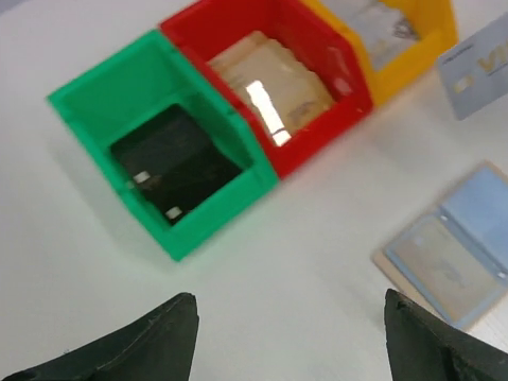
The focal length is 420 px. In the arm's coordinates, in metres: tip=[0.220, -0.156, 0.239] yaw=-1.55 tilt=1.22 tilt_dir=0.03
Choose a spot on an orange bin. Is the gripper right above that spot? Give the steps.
Orange bin: at (427, 45)
Going straight down, the gripper lands at: (303, 360)
Error right in the picture ≈ 0.129 m
Error up in the picture ≈ 0.297 m
Picture right, in the arm's axes = (cos(yaw), sin(yaw)) = (cos(-1.55), sin(-1.55)) = (0.021, -1.000)
Picture up, in the arm's axes = (-sin(yaw), cos(yaw)) = (1.000, 0.021)
Move = error right × picture right + error up × picture up = 0.129 × (0.021, -1.000) + 0.297 × (1.000, 0.021) = (0.300, -0.123) m
New position = tip + move = (0.220, -0.156) + (0.300, -0.123) = (0.520, -0.279) m
Length of the move = √(0.300² + (-0.123)²) = 0.324 m
Lined up (within 0.02 m)? 0.324 ≥ 0.02, so no
